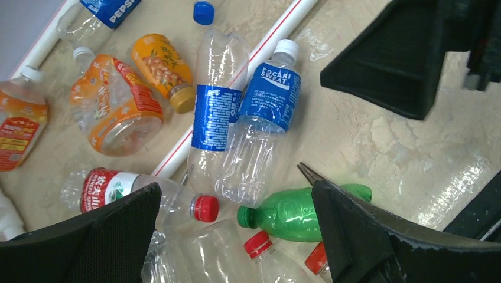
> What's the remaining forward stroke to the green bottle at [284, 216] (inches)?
1.9 in.
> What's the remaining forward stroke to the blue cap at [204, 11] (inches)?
11.8 in.
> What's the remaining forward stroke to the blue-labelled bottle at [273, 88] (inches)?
6.4 in.
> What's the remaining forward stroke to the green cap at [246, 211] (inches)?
2.7 in.
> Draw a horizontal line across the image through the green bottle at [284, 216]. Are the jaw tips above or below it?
Above.
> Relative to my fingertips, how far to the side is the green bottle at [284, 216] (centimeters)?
Right 4.1 cm.
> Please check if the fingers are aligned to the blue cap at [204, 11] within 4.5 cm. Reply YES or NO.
NO.
